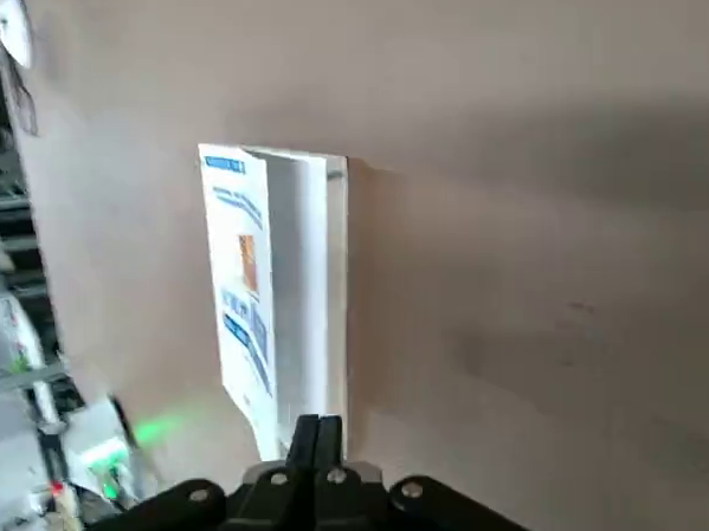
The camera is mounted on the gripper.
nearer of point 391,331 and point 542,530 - Point 542,530
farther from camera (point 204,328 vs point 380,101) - Point 204,328
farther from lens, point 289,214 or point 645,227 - Point 289,214
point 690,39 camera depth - 15 cm
